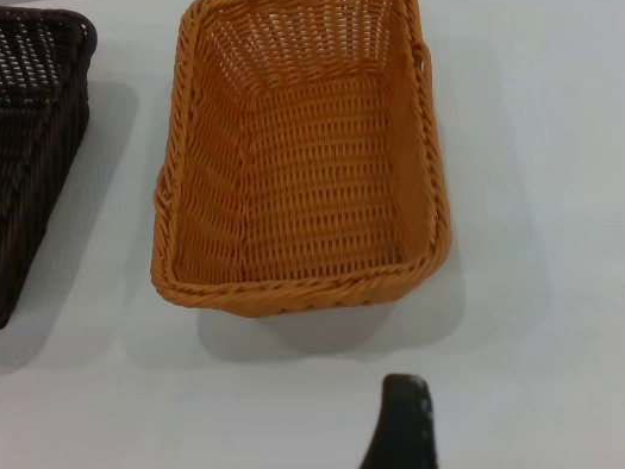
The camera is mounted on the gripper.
viewer distance to the spot at (251, 242) (m)	0.570
range to the spot at (397, 108) (m)	0.583
viewer distance to the spot at (549, 463) (m)	0.449
viewer distance to the spot at (98, 4) (m)	0.784
